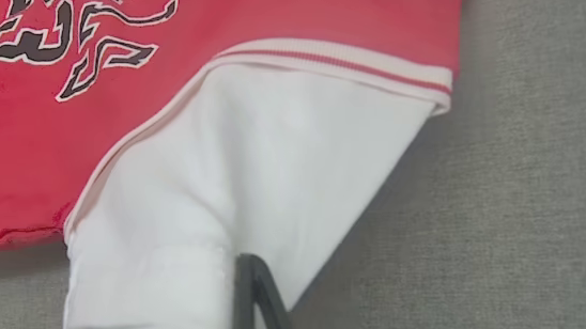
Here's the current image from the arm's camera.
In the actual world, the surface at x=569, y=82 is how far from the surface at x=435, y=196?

That's roughly 5.5 cm.

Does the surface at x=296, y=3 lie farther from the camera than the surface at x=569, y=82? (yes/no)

Yes.

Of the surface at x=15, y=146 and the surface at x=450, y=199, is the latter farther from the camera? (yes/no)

No.

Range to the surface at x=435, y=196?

I'd estimate 18.8 cm.

